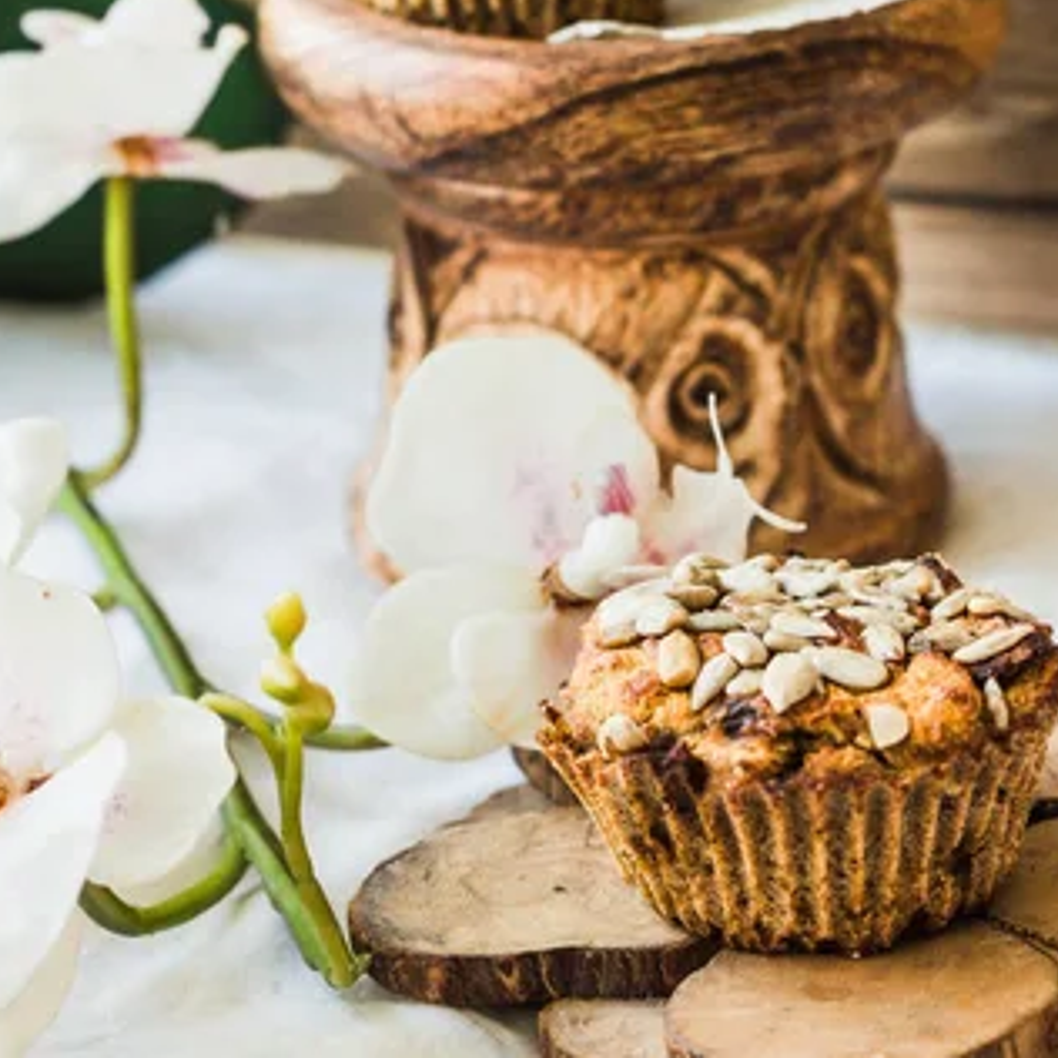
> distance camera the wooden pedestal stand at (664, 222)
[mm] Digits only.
699
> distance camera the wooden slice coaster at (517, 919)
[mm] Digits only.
607
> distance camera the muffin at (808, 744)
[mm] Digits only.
585
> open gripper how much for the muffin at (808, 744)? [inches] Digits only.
2.7
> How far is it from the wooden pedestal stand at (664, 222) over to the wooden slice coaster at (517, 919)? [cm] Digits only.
13.9
